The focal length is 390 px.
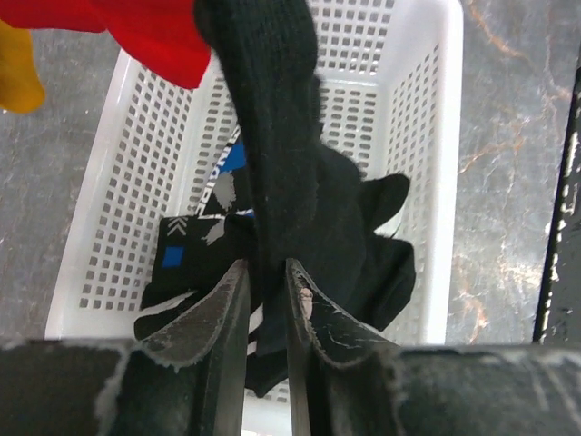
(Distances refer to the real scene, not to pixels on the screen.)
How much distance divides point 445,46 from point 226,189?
21.8 centimetres

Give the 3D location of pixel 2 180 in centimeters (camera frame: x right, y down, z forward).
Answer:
(-30.8, -4.0, 40.0)

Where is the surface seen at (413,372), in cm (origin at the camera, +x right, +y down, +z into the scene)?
(1.0, 1.3, 3.3)

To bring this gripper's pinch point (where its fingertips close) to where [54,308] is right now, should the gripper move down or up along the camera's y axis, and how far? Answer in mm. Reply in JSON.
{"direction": "down", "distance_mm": 44}

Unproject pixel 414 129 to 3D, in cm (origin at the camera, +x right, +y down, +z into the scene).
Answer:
(10.3, -7.4, 33.3)

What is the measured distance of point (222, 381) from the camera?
0.066m

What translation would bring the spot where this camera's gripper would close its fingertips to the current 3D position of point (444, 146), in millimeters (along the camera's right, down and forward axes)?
(118, -69, 134)

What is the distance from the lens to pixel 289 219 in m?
0.150

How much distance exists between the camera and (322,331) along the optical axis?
8.1 cm

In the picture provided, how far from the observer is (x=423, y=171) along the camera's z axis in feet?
0.993

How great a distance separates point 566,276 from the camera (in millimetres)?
360

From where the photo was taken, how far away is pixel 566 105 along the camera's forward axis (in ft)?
1.309

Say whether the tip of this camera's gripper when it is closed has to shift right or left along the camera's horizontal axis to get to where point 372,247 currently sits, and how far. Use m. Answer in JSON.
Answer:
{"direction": "right", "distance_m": 0.071}

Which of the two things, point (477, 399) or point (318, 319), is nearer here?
point (477, 399)

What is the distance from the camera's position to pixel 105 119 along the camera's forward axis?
29.7 cm

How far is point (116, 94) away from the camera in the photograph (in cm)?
30.2

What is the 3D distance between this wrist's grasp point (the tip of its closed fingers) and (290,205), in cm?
2.5

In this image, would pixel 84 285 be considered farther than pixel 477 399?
Yes

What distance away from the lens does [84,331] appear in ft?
0.907

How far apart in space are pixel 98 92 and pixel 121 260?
21.6 centimetres

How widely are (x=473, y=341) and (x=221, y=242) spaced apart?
238 mm

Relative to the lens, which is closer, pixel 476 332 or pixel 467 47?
pixel 476 332

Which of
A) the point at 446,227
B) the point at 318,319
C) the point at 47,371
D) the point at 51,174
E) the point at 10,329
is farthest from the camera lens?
the point at 51,174

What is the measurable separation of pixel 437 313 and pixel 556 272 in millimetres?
179

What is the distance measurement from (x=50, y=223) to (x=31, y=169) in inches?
2.64

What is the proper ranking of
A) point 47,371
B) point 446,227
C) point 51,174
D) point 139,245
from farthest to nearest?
point 51,174, point 139,245, point 446,227, point 47,371

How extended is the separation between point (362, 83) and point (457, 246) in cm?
18.6
